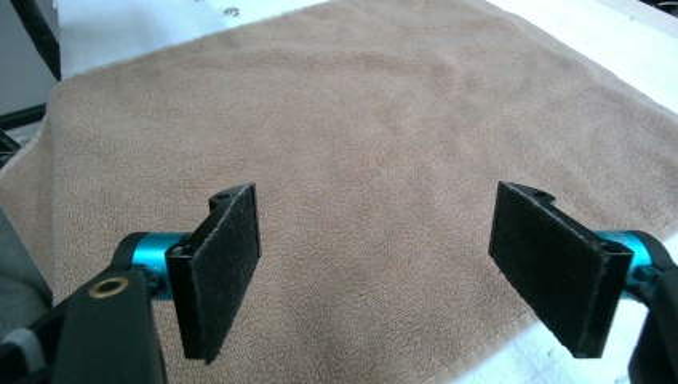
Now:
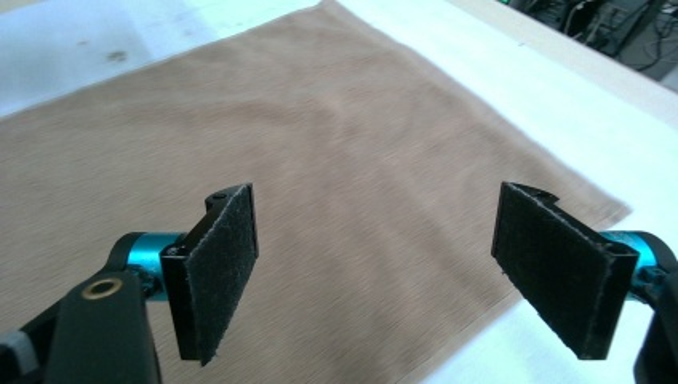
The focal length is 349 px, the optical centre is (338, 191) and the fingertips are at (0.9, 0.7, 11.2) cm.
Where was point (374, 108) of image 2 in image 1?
[491, 65]
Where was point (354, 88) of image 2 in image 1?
[468, 47]
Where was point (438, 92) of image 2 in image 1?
[552, 55]
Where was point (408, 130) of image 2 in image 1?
[528, 86]
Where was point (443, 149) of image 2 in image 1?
[565, 105]
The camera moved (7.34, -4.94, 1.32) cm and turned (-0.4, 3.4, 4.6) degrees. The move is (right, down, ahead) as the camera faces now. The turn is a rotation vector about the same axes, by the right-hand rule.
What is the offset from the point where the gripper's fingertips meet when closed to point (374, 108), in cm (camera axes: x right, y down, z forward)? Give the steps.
Same point in image 1: (491, 65)
Lens distortion: small
Corrected for the turn = (491, 65) rotated by (0.4, -3.4, -4.6) degrees = (457, 54)
Parallax in x = 457 - 374 = 83 px
Pixels from centre = 457 - 338 = 119 px
Depth = (focal length * move right - pixels from centre * move ahead) / parallax = (349 * 7.34 - 119 * 1.32) / 83 = (2561.66 - 157.08) / 83 = 2404.58 / 83 = 29.0 cm
Right of the camera = (x - centre x) * depth / focal length = (374 - 338) * 29.0 / 349 = 3.0 cm
Down from the camera = (y - centre y) * depth / focal length = (108 - 191) * 29.0 / 349 = -6.9 cm
Offset = (right, down, depth) - fingertips = (3.0, -6.9, 29.0) - (0.9, 0.7, 11.2) = (2.1, -7.6, 17.8) cm
Between the fingers? no
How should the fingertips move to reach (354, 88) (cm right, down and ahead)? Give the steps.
Same point in image 1: (468, 47)
Lens distortion: small
Corrected for the turn = (468, 47) rotated by (0.4, -3.4, -4.6) degrees = (434, 38)
Parallax in x = 434 - 354 = 80 px
Pixels from centre = 434 - 338 = 96 px
Depth = (focal length * move right - pixels from centre * move ahead) / parallax = (349 * 7.34 - 96 * 1.32) / 80 = (2561.66 - 126.72) / 80 = 2434.94 / 80 = 30.4 cm
Right of the camera = (x - centre x) * depth / focal length = (354 - 338) * 30.4 / 349 = 1.4 cm
Down from the camera = (y - centre y) * depth / focal length = (88 - 191) * 30.4 / 349 = -9.0 cm
Offset = (right, down, depth) - fingertips = (1.4, -9.0, 30.4) - (0.9, 0.7, 11.2) = (0.5, -9.7, 19.2) cm
Between the fingers? no
